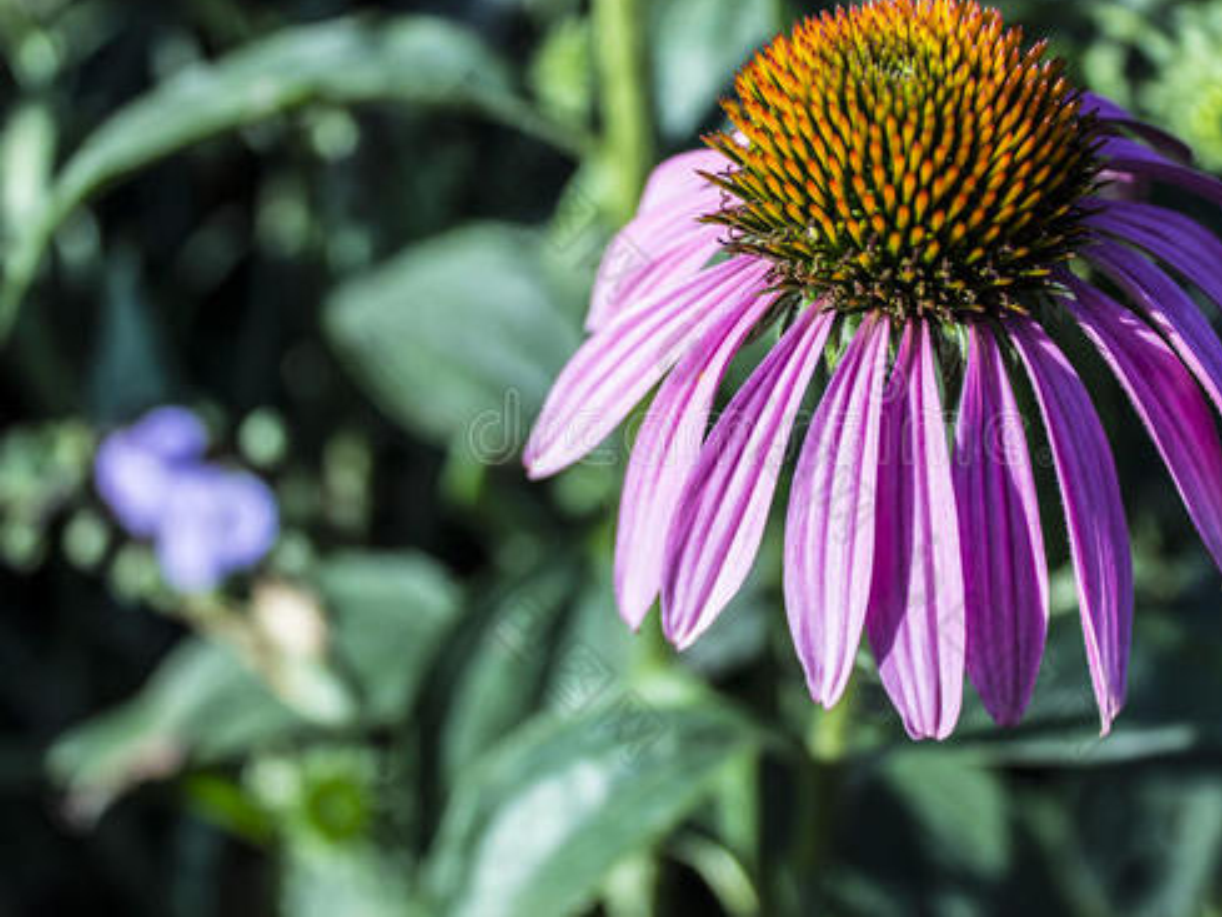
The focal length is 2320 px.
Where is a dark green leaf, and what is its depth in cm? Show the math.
Location: (456, 338)
Edges: (338, 291), (553, 378)
Size in the image = sqrt((553 - 338)**2 + (378 - 291)**2) = 232 px
Real size ~ 3.1 cm
Distance = focal length * real size / size in the image = 2320 * 3.1 / 232 = 31.0 cm
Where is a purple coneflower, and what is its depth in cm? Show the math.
Location: (915, 296)
Edges: (690, 640), (1058, 63)
Size in the image = sqrt((1058 - 690)**2 + (640 - 63)**2) = 684 px
Real size ~ 5.9 cm
Distance = focal length * real size / size in the image = 2320 * 5.9 / 684 = 20.0 cm
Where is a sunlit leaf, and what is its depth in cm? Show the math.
Location: (171, 725)
Edges: (53, 775), (266, 688)
Size in the image = sqrt((266 - 53)**2 + (775 - 688)**2) = 230 px
Real size ~ 3.1 cm
Distance = focal length * real size / size in the image = 2320 * 3.1 / 230 = 31.3 cm
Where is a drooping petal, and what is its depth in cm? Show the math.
Location: (1083, 508)
Edges: (1033, 323), (1108, 728)
Size in the image = sqrt((1108 - 1033)**2 + (728 - 323)**2) = 412 px
Real size ~ 3.3 cm
Distance = focal length * real size / size in the image = 2320 * 3.3 / 412 = 18.6 cm
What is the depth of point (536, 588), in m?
0.279
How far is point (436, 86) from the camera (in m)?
0.259
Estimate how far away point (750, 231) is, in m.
0.207
